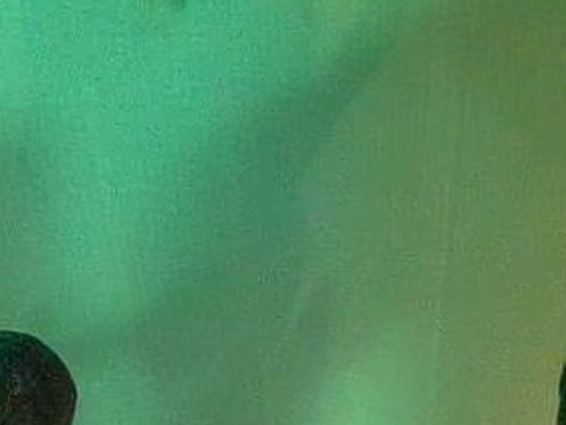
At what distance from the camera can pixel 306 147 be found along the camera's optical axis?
0.852 feet

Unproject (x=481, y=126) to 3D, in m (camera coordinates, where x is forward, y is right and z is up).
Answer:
(0.283, 0.067, 0.028)

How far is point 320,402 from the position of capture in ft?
1.05

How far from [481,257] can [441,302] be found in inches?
0.91

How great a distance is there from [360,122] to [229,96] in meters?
0.05

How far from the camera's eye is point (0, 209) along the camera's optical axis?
0.746 feet

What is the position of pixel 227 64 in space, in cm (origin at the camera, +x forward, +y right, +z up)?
(23.6, -1.6, 4.1)

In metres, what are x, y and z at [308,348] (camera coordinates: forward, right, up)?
(0.303, 0.010, -0.052)

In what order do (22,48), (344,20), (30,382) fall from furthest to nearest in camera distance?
(344,20) > (22,48) > (30,382)

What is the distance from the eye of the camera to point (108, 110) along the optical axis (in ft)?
0.74

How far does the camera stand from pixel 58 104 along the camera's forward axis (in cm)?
22.1

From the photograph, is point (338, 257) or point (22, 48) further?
point (338, 257)

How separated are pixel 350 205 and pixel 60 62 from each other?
0.356ft

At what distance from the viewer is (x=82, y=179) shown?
0.766ft

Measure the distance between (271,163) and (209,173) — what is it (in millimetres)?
20

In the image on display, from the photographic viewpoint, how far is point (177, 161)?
243 millimetres

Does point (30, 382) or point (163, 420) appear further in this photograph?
point (163, 420)

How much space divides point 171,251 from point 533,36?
0.444ft

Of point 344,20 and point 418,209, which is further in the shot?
point 418,209

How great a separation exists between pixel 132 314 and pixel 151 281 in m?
0.01

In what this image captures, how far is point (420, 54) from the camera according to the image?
0.851 ft

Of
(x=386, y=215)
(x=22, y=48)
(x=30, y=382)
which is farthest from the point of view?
(x=386, y=215)

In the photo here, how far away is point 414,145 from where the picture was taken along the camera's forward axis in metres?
0.28
